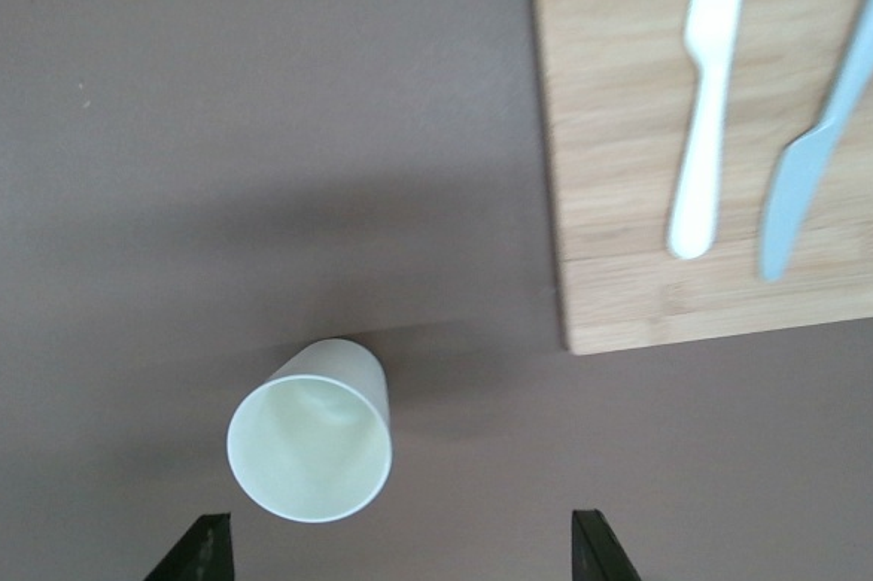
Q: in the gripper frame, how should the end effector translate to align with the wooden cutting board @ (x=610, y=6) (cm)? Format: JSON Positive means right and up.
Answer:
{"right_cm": 9.5, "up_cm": 19.3}
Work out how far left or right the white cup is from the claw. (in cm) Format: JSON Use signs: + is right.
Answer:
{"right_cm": -6.0}
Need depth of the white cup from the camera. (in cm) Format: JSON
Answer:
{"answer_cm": 31.9}
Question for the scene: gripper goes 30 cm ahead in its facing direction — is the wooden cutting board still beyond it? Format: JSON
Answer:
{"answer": false}
